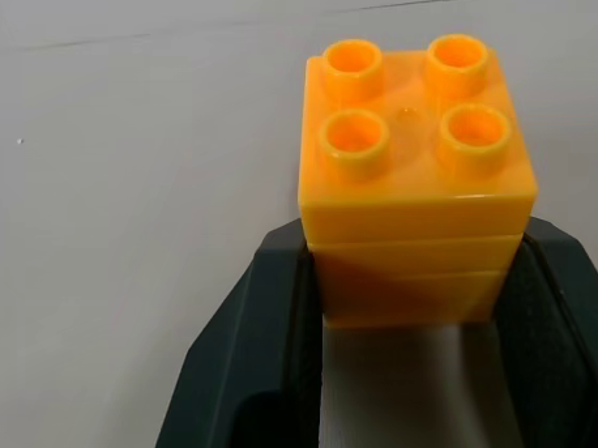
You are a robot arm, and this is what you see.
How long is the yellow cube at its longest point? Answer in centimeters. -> 4.6
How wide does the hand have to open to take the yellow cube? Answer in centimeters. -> 3.2
